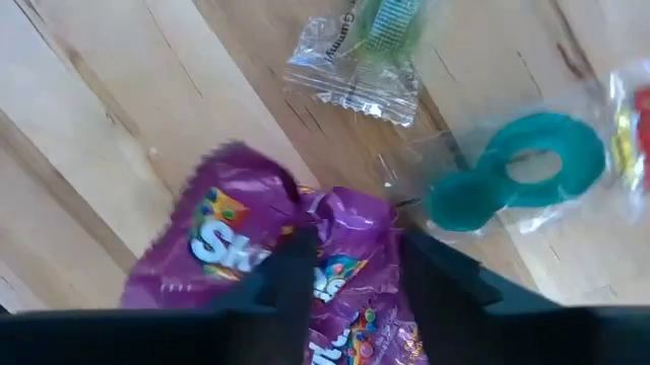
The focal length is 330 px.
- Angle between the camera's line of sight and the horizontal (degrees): 65°
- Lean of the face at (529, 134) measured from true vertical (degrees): 80°
